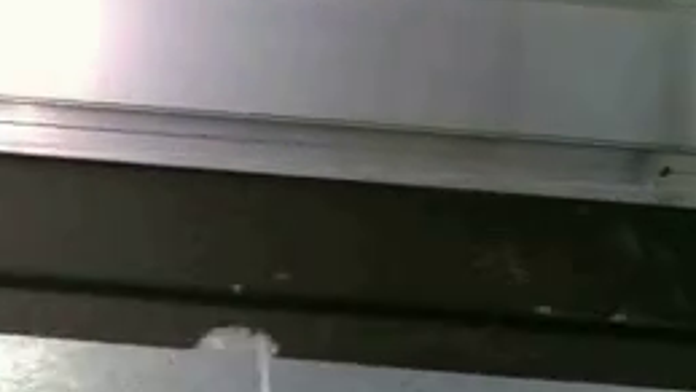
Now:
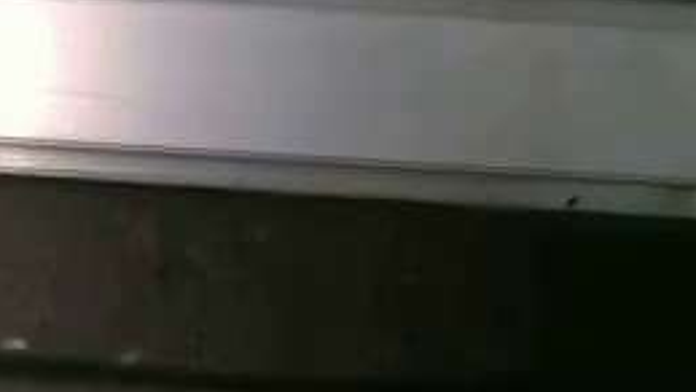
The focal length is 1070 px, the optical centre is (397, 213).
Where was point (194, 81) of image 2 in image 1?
[335, 59]
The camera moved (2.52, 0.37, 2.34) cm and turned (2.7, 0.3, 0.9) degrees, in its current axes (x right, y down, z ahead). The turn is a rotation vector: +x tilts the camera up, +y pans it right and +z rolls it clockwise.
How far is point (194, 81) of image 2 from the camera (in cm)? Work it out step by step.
In image 1: (335, 59)
Lens distortion: small
With the camera's turn undone = (335, 59) rotated by (-2.7, -0.3, -0.9) degrees = (328, 111)
Disparity in x = 328 - 194 = 134 px
Pixels from centre = 328 - 397 = -69 px
Depth = (focal length · move right - pixels from centre · move ahead) / disparity = (1070 · 2.52 - (-69) · 2.34) / 134 = (2696.4 - (-161.46)) / 134 = 2857.86 / 134 = 21.3 cm
